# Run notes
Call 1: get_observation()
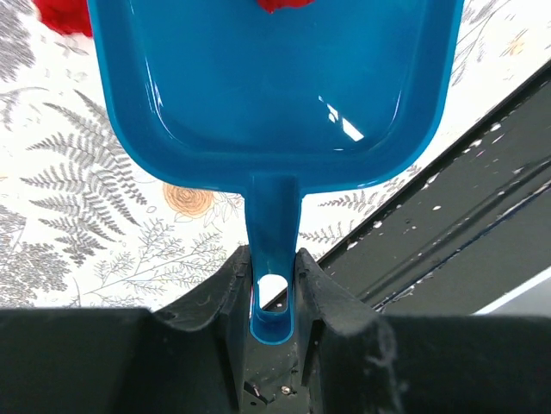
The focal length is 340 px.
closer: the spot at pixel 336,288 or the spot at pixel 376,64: The spot at pixel 336,288.
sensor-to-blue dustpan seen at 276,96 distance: 13.1 cm.
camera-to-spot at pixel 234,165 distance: 13.4 cm.
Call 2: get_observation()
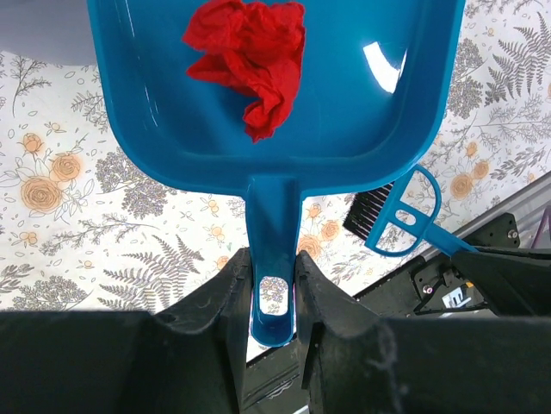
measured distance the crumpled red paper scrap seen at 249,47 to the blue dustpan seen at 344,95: 3.9 cm.
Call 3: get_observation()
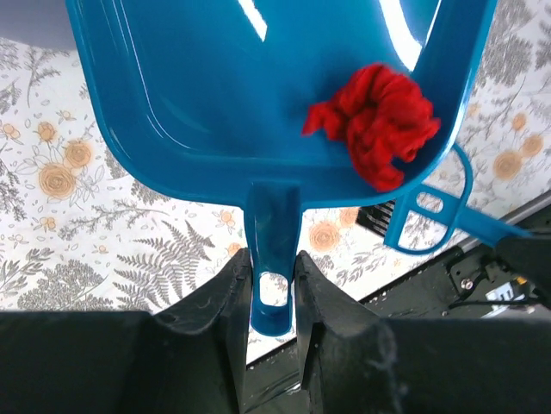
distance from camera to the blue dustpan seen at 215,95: 12.0 cm.
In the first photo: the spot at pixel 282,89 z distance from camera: 13.1 cm.
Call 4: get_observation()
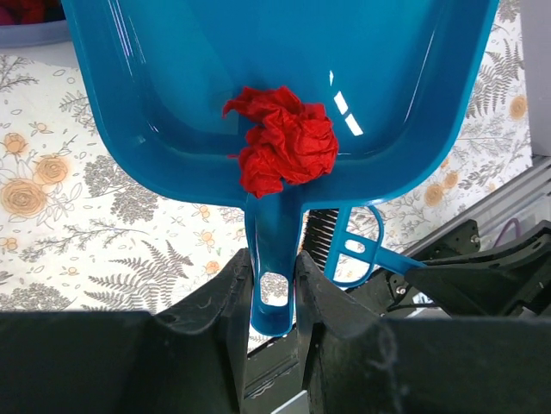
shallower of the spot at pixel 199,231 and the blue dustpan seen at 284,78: The blue dustpan seen at 284,78.
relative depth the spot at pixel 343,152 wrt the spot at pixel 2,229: -21.9 cm.
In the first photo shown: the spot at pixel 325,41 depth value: 12.6 cm.
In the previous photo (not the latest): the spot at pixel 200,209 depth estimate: 41.0 cm.
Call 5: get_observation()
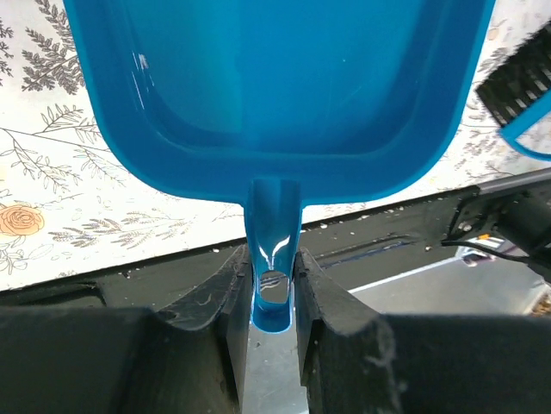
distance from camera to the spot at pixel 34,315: 3.4 cm.
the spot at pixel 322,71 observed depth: 11.7 cm.
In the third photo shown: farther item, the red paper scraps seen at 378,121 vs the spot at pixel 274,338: The spot at pixel 274,338.
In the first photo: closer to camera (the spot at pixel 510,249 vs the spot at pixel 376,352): The spot at pixel 376,352.
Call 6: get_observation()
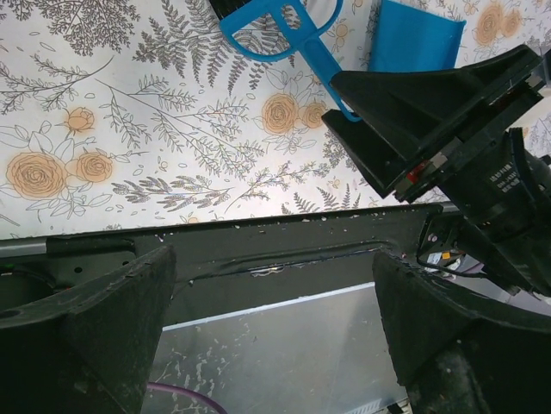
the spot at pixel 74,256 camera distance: 30.2 cm.
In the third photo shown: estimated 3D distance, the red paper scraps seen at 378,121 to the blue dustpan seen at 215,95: 5.8 cm.
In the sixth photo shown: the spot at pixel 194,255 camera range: 35.9 cm.
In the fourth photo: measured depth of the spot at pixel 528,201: 64.6 cm.
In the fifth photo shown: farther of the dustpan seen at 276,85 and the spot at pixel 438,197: The spot at pixel 438,197.
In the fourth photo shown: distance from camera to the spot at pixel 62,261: 37.4 cm.
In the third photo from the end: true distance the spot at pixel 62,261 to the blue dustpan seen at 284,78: 37.0 cm.
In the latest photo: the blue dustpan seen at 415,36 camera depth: 35.8 cm.
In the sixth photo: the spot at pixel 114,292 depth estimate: 9.3 cm.
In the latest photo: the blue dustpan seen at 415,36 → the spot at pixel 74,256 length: 40.7 cm.
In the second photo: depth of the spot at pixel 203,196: 41.4 cm.
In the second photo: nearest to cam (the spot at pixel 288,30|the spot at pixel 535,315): The spot at pixel 288,30.
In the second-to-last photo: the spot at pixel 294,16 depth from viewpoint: 10.8 cm.
